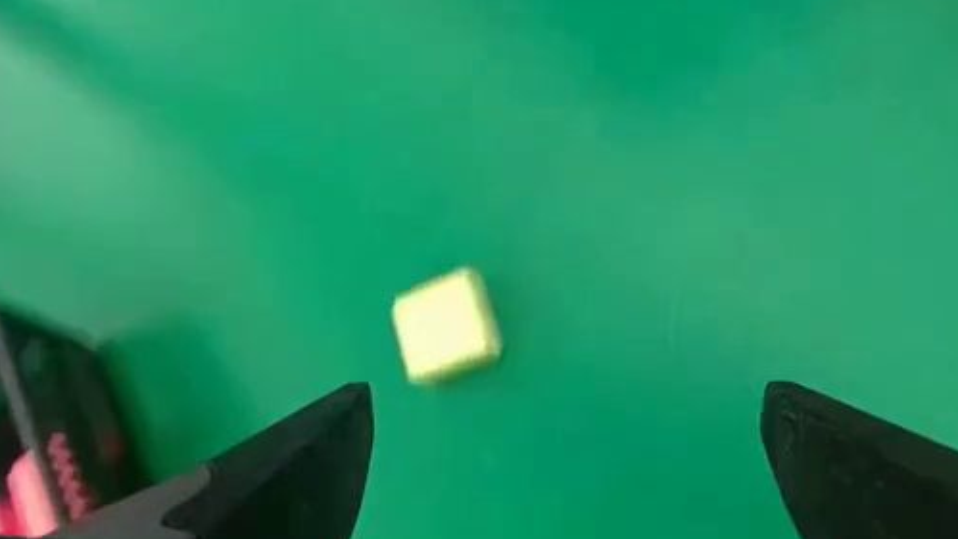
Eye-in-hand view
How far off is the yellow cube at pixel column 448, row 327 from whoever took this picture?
It's about 21.3 cm away.
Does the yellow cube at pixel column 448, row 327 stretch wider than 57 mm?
no
